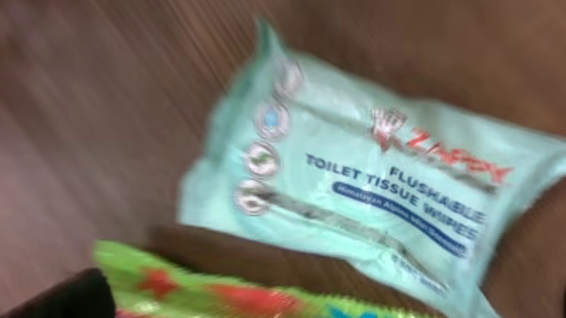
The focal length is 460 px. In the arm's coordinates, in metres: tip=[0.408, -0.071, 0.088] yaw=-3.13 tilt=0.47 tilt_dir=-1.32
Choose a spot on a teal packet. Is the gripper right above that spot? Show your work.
Teal packet: at (357, 174)
Spot straight below the gripper: (362, 226)
Offset right in the image ≈ -0.002 m
Offset up in the image ≈ 0.019 m
Image right, in the arm's axes = (cos(yaw), sin(yaw)) = (cos(-3.13), sin(-3.13)) = (-1.000, -0.012)
Image up, in the arm's axes = (-sin(yaw), cos(yaw)) = (0.012, -1.000)
Move = offset right * image right + offset up * image up = -0.002 * (-1.000, -0.012) + 0.019 * (0.012, -1.000) = (0.002, -0.019) m
Goal = tip + move = (0.408, -0.071) + (0.002, -0.019) = (0.410, -0.090) m
Distance to move = sqrt(0.002^2 + (-0.019)^2) = 0.019 m
Lined up (within 0.02 m)? 0.019 < 0.02, so yes
